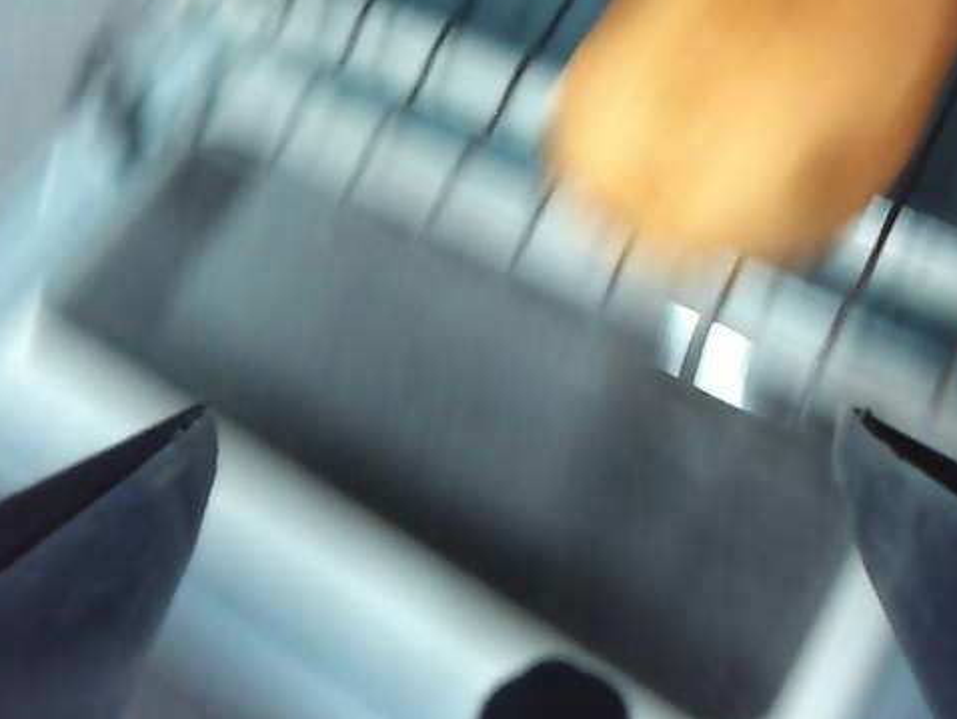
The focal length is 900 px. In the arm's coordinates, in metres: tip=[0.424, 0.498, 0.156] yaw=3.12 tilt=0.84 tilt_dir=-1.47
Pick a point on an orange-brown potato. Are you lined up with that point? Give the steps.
Orange-brown potato: at (751, 87)
Where the gripper would land if lowered vertically: (596, 550)
Error right in the picture ~ 0.036 m
Error up in the picture ~ 0.057 m
Picture right, in the arm's axes = (cos(yaw), sin(yaw)) = (cos(3.12), sin(3.12)) = (-1.000, 0.022)
Picture up, in the arm's axes = (-sin(yaw), cos(yaw)) = (-0.022, -1.000)
Move = error right * picture right + error up * picture up = 0.036 * (-1.000, 0.022) + 0.057 * (-0.022, -1.000) = (-0.037, -0.056) m
New position = tip + move = (0.424, 0.498) + (-0.037, -0.056) = (0.387, 0.442) m
Length of the move = sqrt((-0.037)**2 + (-0.056)**2) = 0.067 m
Lined up (within 0.02 m)? 0.067 >= 0.02, so no
